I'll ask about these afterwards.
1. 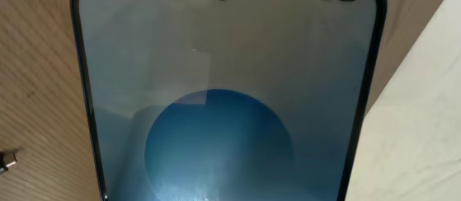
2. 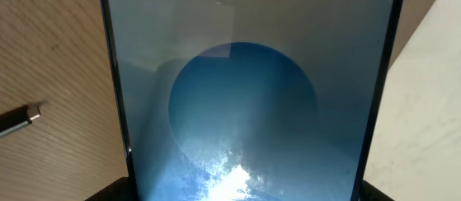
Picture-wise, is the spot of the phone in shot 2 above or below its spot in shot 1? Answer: above
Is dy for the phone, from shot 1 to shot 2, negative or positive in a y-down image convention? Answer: negative
